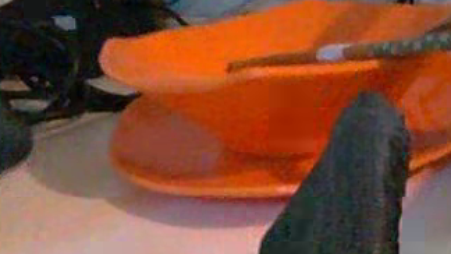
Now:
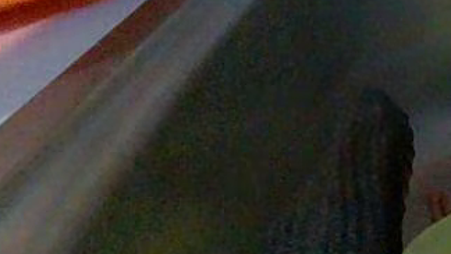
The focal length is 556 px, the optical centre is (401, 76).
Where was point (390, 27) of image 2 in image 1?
out of view
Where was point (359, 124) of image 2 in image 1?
on the gripper
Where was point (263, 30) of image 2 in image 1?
out of view
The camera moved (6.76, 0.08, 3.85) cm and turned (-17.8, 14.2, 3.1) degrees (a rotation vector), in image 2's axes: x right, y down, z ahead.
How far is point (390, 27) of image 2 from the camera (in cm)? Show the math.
In image 1: out of view, so can't triangulate
Depth by eye ≈ 30.8 cm
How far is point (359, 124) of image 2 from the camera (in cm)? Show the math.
In image 1: it moves with the camera, so can't triangulate
Depth by eye ≈ 8.7 cm
